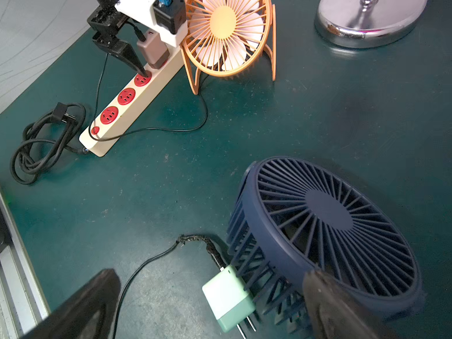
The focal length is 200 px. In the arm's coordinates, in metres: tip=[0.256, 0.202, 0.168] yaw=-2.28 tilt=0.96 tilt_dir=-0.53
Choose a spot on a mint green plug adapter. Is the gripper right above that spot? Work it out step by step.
Mint green plug adapter: at (231, 300)
Going straight down, the gripper lands at: (236, 280)
Offset right in the image ~ -0.007 m
Offset up in the image ~ -0.018 m
Image right, in the arm's axes = (cos(yaw), sin(yaw)) = (cos(-2.28), sin(-2.28)) = (-0.651, -0.759)
Image up, in the arm's axes = (-sin(yaw), cos(yaw)) = (0.759, -0.651)
Move = offset right * image right + offset up * image up = -0.007 * (-0.651, -0.759) + (-0.018) * (0.759, -0.651) = (-0.009, 0.017) m
New position = tip + move = (0.256, 0.202) + (-0.009, 0.017) = (0.247, 0.219) m
Length of the move = sqrt((-0.009)**2 + 0.017**2) = 0.019 m
Lined up (within 0.02 m)? 0.019 < 0.02, so yes
